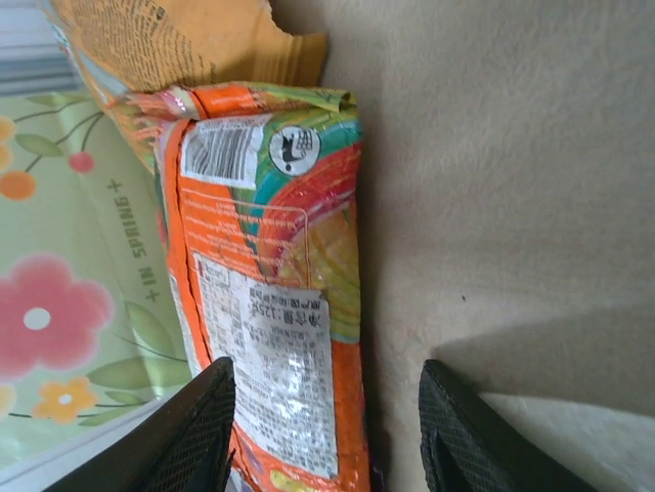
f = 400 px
**Tell which is farther away: point [164, 336] or point [309, 193].**
point [164, 336]

**Tell which is farther away: point [27, 240] or point [309, 377].**
point [27, 240]

**From this vantage point, how far off is point [260, 345]?**
10.5 centimetres

**How far is point [285, 229] from me, looking through this camera?**
8.9 centimetres

**If I drew a straight line from point [309, 193] to point [260, 345], how long would it be?**
4.4 centimetres

**Estimate depth: point [258, 270].**
9.7 centimetres

